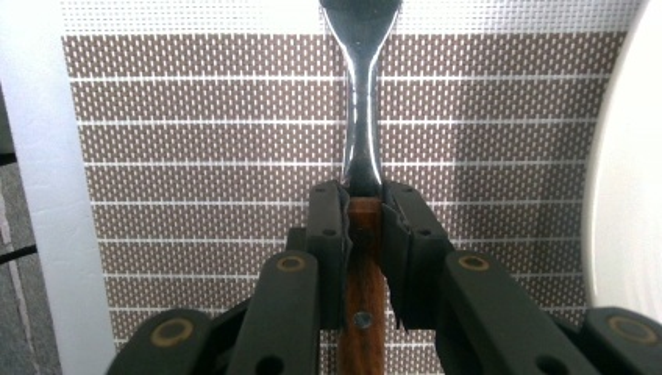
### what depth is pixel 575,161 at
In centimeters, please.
10.7 centimeters

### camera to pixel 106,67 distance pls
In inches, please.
4.0 inches

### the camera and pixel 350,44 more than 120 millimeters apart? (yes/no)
no

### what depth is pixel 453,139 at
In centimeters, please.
10.6 centimeters

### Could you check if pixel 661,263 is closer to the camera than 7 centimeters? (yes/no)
no

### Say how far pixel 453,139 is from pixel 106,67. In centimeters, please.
10.8 centimeters

